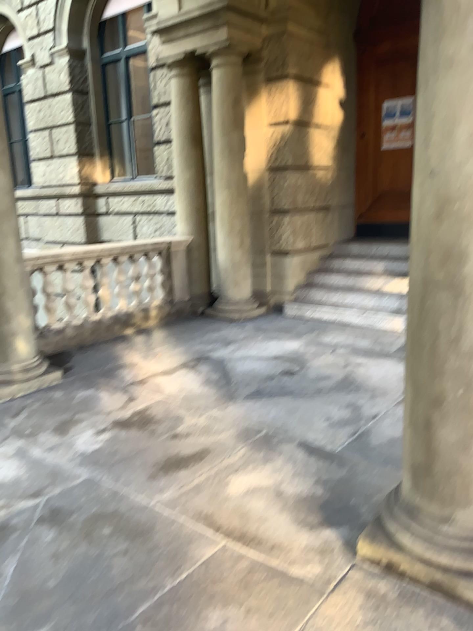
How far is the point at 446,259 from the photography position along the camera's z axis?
1.76 metres

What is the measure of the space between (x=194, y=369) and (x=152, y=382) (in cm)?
41

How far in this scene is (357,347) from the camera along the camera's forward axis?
4.81 meters

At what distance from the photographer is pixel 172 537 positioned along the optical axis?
7.52ft

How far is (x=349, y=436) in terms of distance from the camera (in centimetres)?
317

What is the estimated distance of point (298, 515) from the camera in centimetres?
242

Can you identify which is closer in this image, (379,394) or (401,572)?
(401,572)

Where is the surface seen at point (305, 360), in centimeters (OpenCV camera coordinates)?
(61, 45, 456)

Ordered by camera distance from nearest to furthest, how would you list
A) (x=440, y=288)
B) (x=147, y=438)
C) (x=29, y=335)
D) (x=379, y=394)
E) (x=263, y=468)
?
(x=440, y=288) → (x=263, y=468) → (x=147, y=438) → (x=379, y=394) → (x=29, y=335)

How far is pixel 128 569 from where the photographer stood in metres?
2.10

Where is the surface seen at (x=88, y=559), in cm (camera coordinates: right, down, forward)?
(-61, 104, 217)

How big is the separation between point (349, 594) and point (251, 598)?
37cm

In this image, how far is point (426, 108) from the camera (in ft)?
5.80

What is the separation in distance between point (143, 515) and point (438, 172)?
1.94 metres

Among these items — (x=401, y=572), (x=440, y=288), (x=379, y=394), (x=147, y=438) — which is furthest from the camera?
(x=379, y=394)

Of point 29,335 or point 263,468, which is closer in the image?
point 263,468

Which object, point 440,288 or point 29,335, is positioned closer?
point 440,288

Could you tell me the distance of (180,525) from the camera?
238cm

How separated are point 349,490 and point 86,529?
4.17 feet

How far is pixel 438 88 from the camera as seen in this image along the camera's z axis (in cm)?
171

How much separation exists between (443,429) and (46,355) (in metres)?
3.95

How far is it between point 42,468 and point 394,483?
6.27ft

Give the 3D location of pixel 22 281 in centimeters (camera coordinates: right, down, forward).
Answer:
(-171, -22, 419)
